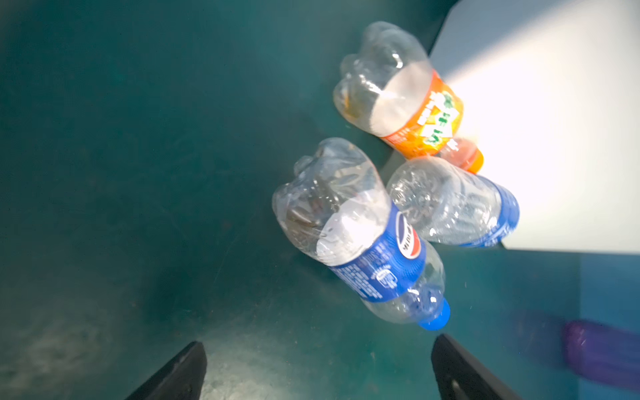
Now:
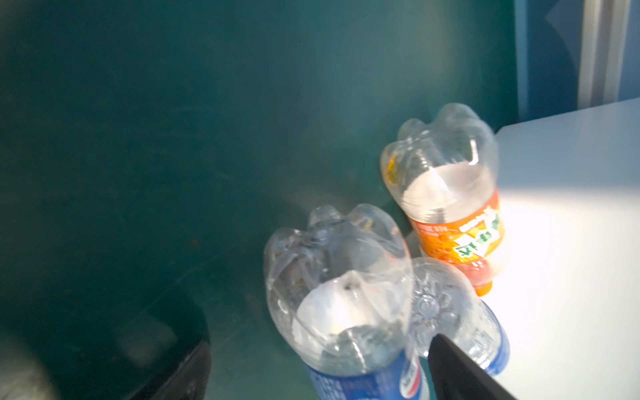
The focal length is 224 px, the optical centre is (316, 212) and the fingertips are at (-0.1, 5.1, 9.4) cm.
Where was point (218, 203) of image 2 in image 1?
[229, 192]
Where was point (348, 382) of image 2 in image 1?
[361, 261]
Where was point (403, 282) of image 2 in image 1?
[371, 179]
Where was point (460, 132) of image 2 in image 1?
[378, 47]
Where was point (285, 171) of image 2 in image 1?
[265, 148]
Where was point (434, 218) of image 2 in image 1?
[396, 126]
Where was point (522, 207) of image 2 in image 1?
[473, 77]
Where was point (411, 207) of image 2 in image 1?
[378, 129]
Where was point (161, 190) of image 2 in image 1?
[190, 198]
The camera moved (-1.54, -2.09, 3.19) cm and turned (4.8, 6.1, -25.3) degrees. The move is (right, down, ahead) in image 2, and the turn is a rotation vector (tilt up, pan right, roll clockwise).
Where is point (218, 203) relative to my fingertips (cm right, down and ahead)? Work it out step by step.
In image 1: (229, 192)
Lens distortion: small
Without the rotation = (229, 192) rotated by (-4.8, -6.1, 25.3) degrees = (216, 168)
Disparity in y = 168 - 203 = -35 px
Pixels from centre = 168 - 212 = -44 px
Depth = (focal length · move down - pixels from centre · move ahead) / disparity = (224 · (-2.09) - (-44) · 3.19) / (-35) = (-468.16 - (-140.36)) / (-35) = -327.8 / (-35) = 9.4 cm
Right of the camera = (x - centre x) · depth / focal length = (218 - 316) · 9.4 / 224 = -4.1 cm
Down from the camera = (y - centre y) · depth / focal length = (203 - 212) · 9.4 / 224 = -0.4 cm
From the fingertips = (right, down, depth) - fingertips = (-4.1, -0.4, 9.4) - (-0.1, 5.1, 9.4) = (-4.0, -5.5, 0.0) cm
Would the fingertips close on that exact spot? no
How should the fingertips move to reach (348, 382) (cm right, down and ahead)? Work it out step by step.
In image 1: (361, 261)
Lens distortion: small
Without the rotation = (361, 261) rotated by (-4.8, -6.1, 25.3) degrees = (309, 290)
Disparity in y = 290 - 382 = -92 px
Pixels from centre = 290 - 212 = 78 px
Depth = (focal length · move down - pixels from centre · move ahead) / disparity = (224 · (-2.09) - 78 · 3.19) / (-92) = (-468.16 - 248.82) / (-92) = -716.98 / (-92) = 7.8 cm
Right of the camera ≈ 1.1 cm
Down from the camera ≈ 5.5 cm
From the fingertips = (right, down, depth) - fingertips = (1.1, 5.5, 7.8) - (-0.1, 5.1, 9.4) = (1.2, 0.4, -1.6) cm
Would the fingertips close on that exact spot? yes
